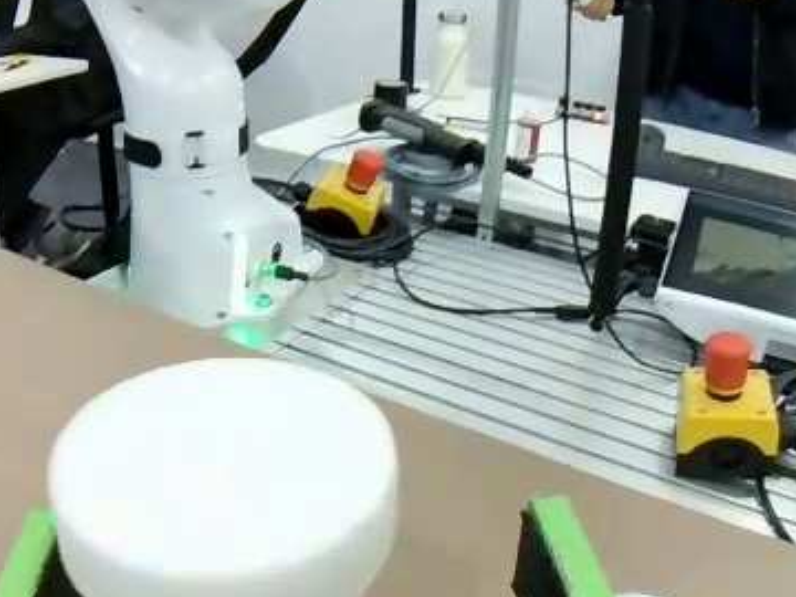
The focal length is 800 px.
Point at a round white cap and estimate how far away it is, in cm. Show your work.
Pixel: (224, 491)
Endpoints: (58, 520), (394, 483)
Span in pixels = sqrt((394 - 58)^2 + (520 - 483)^2) = 338 px
Actual span ≈ 4.8 cm
Depth = focal length * actual span / span in pixels = 800 * 4.8 / 338 = 11.4 cm
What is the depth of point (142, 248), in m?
0.744
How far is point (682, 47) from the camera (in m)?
1.402
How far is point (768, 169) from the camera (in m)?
1.098
